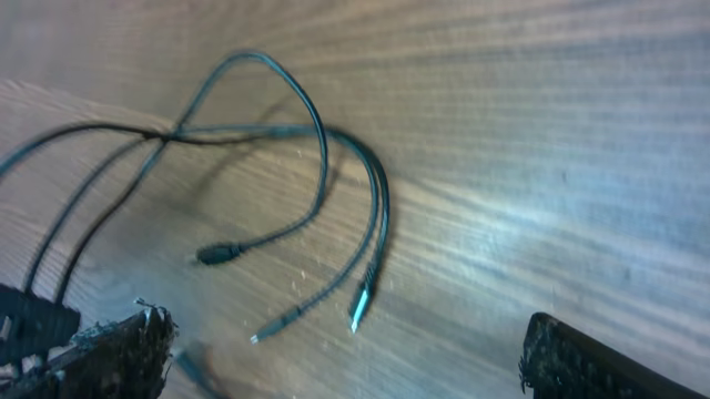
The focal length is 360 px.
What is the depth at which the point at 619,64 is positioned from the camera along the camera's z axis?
0.18 metres

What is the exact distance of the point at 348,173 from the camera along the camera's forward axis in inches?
9.62

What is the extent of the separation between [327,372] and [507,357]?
109 mm

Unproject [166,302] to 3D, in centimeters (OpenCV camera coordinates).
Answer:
(-16.0, 9.0, 30.8)

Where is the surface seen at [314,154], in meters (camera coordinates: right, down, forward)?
(-0.027, -0.031, 0.261)

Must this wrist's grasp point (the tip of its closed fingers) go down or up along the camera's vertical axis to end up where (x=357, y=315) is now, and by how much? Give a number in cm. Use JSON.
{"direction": "down", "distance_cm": 3.8}

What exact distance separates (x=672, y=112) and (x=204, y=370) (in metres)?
0.33

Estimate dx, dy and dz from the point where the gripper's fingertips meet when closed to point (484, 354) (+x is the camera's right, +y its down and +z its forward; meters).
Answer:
(0.069, 0.047, 0.092)

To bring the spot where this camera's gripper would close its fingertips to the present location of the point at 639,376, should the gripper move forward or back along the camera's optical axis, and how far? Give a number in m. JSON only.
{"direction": "back", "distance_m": 0.032}

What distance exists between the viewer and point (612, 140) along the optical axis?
0.579ft

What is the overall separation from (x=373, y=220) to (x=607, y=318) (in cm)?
13.0

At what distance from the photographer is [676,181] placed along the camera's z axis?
16.2cm

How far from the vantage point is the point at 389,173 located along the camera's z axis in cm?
23.0

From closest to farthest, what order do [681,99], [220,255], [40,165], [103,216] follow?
[681,99]
[220,255]
[103,216]
[40,165]

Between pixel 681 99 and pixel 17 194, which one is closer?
pixel 681 99

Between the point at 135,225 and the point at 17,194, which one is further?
the point at 17,194

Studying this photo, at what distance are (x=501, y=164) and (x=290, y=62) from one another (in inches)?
7.22

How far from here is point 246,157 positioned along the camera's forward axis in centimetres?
29.2

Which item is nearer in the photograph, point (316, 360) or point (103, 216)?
point (316, 360)

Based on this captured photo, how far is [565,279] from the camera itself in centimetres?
17.6

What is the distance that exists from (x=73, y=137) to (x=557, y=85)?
20.37 inches

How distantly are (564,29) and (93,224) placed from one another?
1.491 feet

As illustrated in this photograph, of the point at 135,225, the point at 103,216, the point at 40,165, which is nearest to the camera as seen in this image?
the point at 135,225

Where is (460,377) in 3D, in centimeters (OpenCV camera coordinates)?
(5.8, 9.6, 19.1)

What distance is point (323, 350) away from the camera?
23.1 centimetres

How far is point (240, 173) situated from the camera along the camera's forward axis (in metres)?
0.29

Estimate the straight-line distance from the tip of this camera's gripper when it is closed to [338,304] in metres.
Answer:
0.14
